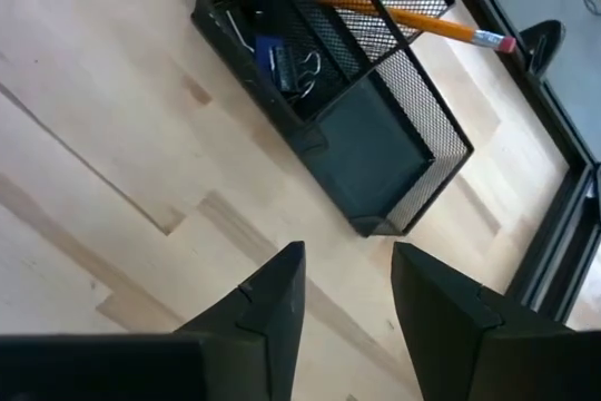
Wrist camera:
The approach-axis offset between the TCP and the clip at pixel (x=289, y=67) is 17 centimetres.
In the gripper's camera frame, the direction toward the clip at pixel (x=289, y=67) is up.
With the gripper as reference, the clip at pixel (x=289, y=67) sits to the left.
